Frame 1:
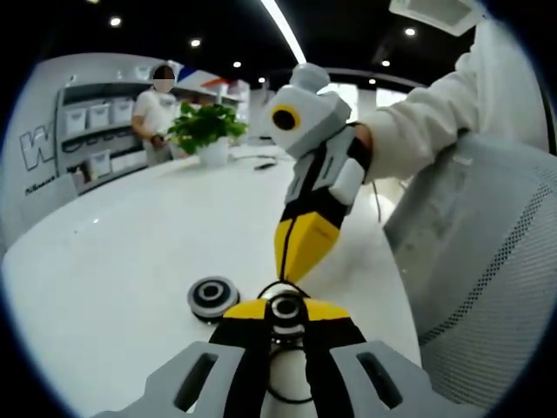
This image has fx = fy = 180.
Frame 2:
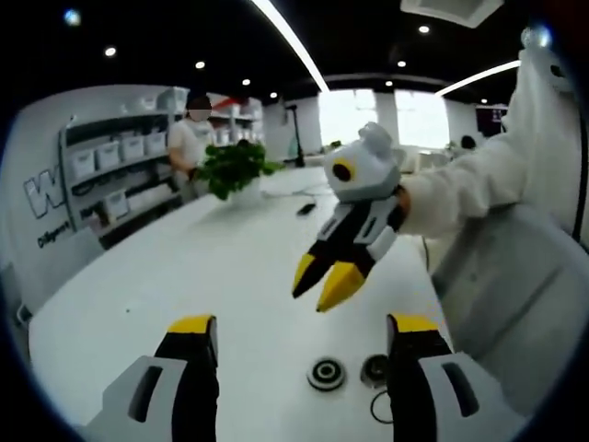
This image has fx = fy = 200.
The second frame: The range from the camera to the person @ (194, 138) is 127.2 centimetres.
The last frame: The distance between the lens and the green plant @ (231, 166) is 70.1 centimetres.
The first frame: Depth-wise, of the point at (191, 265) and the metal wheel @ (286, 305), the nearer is the metal wheel @ (286, 305).
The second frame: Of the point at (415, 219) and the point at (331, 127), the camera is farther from the point at (331, 127).
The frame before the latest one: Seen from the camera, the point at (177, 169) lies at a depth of 74.4 centimetres.
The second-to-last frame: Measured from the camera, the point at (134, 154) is 175.9 centimetres away.
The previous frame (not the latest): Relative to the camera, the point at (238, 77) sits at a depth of 357.1 centimetres.
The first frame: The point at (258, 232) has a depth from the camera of 25.0 centimetres.
